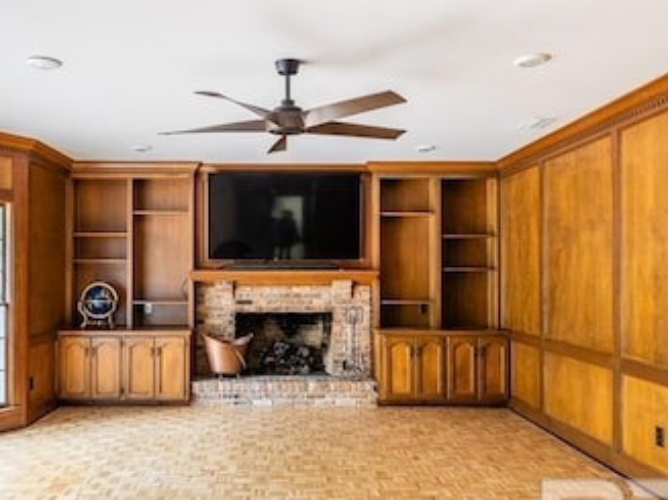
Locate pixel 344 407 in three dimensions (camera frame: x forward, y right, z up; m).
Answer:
(6.29, 0.09, -1.73)

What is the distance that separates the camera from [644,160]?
433cm

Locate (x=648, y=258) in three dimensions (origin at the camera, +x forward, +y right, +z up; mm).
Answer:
(4229, 2100, -79)

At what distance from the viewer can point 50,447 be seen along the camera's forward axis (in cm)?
449

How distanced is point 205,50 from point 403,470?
123 inches

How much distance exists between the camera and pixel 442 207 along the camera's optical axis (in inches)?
278

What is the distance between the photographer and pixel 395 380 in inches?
249

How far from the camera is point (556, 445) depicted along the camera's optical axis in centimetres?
505

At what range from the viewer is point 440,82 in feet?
12.8

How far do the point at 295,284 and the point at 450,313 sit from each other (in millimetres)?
1900

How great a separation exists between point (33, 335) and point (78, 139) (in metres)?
1.94

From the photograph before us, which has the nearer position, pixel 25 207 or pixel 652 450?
pixel 652 450

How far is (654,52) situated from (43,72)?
3.53 m

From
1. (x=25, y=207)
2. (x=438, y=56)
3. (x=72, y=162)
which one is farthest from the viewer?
(x=72, y=162)

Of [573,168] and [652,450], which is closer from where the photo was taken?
[652,450]

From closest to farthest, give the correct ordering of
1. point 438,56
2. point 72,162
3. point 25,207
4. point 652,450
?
point 438,56 < point 652,450 < point 25,207 < point 72,162

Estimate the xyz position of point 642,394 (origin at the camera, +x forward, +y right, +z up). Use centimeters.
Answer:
(420, 209, -102)

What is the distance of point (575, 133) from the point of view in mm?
5183

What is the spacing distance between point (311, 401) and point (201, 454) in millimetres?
2030

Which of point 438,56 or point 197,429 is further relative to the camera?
point 197,429

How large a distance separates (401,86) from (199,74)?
1.30 metres

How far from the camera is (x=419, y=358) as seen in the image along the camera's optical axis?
6.37 metres

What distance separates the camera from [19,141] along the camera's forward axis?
5.11m
